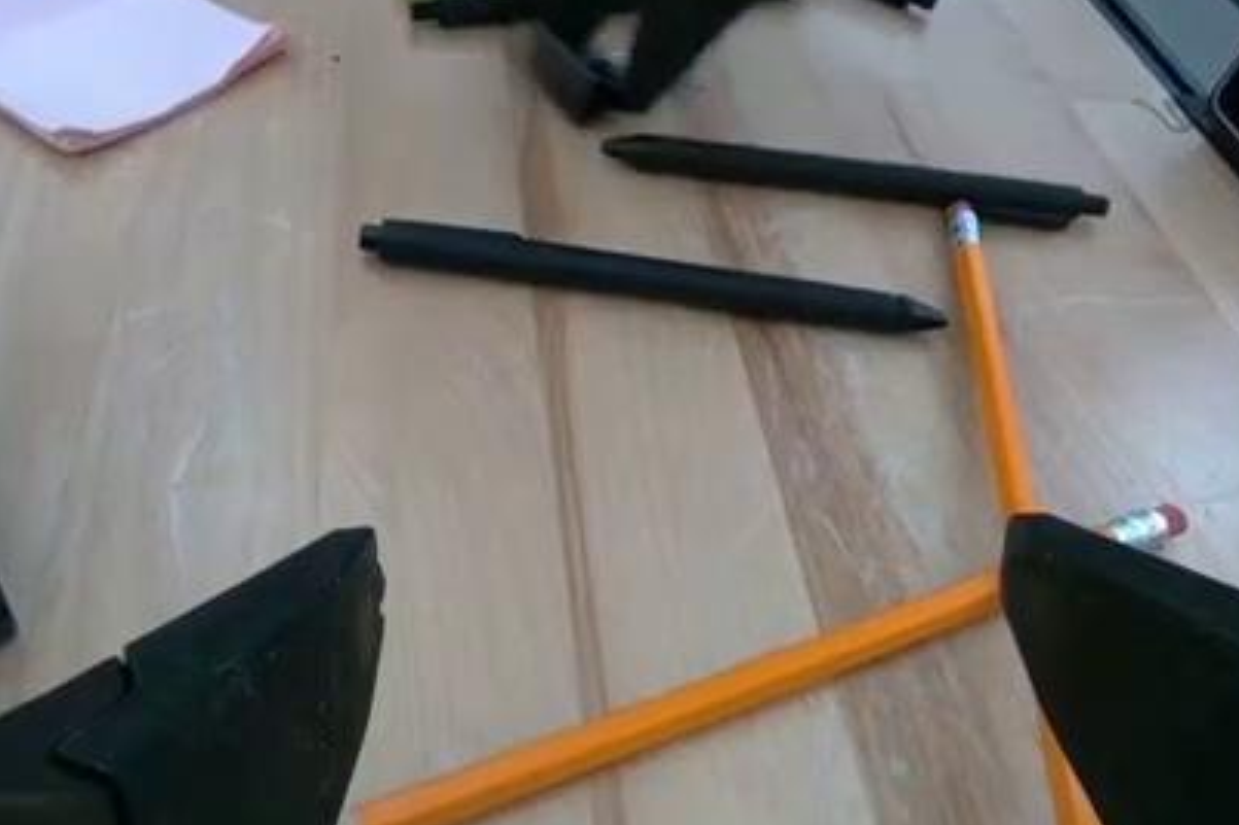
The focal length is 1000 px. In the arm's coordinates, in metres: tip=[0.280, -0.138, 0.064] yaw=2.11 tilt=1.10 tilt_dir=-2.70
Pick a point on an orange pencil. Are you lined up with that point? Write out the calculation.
Orange pencil: at (557, 758)
Going straight down, the gripper lands at: (577, 797)
Offset right in the image ≈ -0.004 m
Offset up in the image ≈ 0.005 m
Image right, in the arm's axes = (cos(yaw), sin(yaw)) = (cos(2.11), sin(2.11)) = (-0.513, 0.858)
Image up, in the arm's axes = (-sin(yaw), cos(yaw)) = (-0.858, -0.513)
Move = offset right × image right + offset up × image up = -0.004 × (-0.513, 0.858) + 0.005 × (-0.858, -0.513) = (-0.002, -0.006) m
Goal = tip + move = (0.280, -0.138) + (-0.002, -0.006) = (0.278, -0.144) m
Distance to move = √((-0.002)² + (-0.006)²) = 0.006 m
Lined up (within 0.02 m)? 0.006 < 0.02, so yes
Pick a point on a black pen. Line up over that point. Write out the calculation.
Black pen: at (486, 254)
Going straight down, the gripper lands at: (577, 797)
Offset right in the image ≈ -0.025 m
Offset up in the image ≈ 0.122 m
Image right, in the arm's axes = (cos(yaw), sin(yaw)) = (cos(2.11), sin(2.11)) = (-0.513, 0.858)
Image up, in the arm's axes = (-sin(yaw), cos(yaw)) = (-0.858, -0.513)
Move = offset right × image right + offset up × image up = -0.025 × (-0.513, 0.858) + 0.122 × (-0.858, -0.513) = (-0.092, -0.084) m
Goal = tip + move = (0.280, -0.138) + (-0.092, -0.084) = (0.188, -0.222) m
Distance to move = √((-0.092)² + (-0.084)²) = 0.125 m
Already lined up (within 0.02 m)? 0.125 ≥ 0.02, so no
